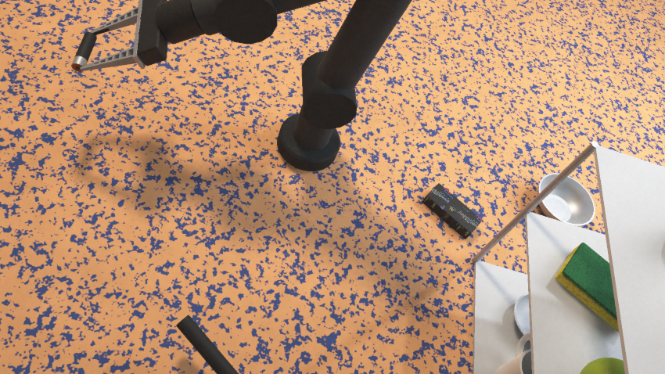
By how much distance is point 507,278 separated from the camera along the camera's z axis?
1037 mm

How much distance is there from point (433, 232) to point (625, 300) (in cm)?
44.3

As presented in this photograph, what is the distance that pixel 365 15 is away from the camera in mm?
804

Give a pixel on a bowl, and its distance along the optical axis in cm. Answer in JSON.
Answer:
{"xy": [567, 201], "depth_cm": 118.3}

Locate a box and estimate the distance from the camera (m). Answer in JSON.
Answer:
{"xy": [451, 210], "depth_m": 1.064}

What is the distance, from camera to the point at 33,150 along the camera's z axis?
931 mm

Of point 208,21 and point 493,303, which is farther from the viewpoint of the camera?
point 493,303

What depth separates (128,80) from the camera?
3.482 ft

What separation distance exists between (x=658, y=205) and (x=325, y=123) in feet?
1.620

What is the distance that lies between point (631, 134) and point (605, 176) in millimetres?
731

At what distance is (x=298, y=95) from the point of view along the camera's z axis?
3.784 feet

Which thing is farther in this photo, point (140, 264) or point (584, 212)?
point (584, 212)

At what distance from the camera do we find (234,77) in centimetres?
113.5

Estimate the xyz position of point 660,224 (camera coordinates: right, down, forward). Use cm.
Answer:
(40.5, 4.6, 71.9)

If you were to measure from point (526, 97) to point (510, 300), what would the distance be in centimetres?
53.8

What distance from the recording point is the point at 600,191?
0.727 meters

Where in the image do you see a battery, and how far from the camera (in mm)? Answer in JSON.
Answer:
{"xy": [84, 51], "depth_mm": 849}

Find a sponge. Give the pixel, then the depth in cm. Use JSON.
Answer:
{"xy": [590, 282], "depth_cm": 82.9}

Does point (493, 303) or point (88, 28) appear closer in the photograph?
point (493, 303)

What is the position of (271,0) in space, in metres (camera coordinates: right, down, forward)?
(-0.083, -0.251, 0.779)

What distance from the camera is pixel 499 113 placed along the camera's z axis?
1285 mm
